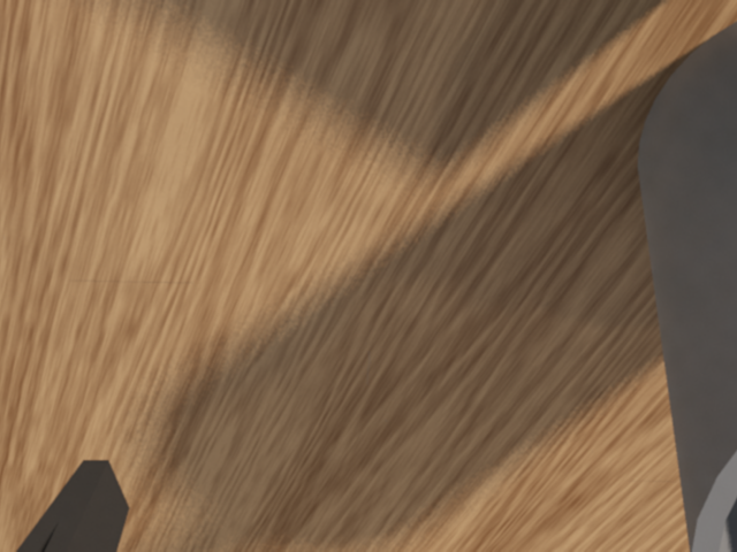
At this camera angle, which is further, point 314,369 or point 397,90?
point 314,369

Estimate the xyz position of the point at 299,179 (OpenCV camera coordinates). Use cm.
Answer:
(-1.4, -2.0, 16.3)

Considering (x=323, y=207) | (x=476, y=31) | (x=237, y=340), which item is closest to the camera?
(x=476, y=31)

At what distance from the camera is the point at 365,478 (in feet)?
0.72

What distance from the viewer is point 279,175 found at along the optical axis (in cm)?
16.3

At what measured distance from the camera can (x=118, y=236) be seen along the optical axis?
0.17m

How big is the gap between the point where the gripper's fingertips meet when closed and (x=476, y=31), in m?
0.08

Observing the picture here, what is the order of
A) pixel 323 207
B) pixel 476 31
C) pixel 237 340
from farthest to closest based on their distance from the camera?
pixel 237 340, pixel 323 207, pixel 476 31

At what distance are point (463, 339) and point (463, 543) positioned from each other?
0.08 m

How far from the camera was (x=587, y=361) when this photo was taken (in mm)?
187

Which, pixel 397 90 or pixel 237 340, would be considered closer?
pixel 397 90

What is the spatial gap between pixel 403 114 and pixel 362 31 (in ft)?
0.06

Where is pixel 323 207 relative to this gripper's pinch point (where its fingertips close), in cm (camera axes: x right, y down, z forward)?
(-2.6, -4.2, 6.7)

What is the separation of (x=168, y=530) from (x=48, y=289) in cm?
9.4

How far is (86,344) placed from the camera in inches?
7.71

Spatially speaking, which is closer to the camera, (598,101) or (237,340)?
(598,101)

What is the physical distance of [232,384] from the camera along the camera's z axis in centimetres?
20.1

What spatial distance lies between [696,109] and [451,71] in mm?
46

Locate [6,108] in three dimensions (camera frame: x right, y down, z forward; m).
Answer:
(-0.073, -0.034, 0.159)

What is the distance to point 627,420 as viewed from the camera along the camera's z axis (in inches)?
7.81

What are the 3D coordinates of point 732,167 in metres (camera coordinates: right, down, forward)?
(0.050, -0.015, 0.102)

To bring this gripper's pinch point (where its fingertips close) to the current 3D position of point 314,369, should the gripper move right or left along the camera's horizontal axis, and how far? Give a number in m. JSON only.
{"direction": "left", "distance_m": 0.030}

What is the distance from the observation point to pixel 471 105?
0.15m

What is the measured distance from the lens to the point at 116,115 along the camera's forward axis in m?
0.16

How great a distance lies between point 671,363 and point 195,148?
0.10 meters

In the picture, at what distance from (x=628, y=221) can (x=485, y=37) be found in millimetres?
52
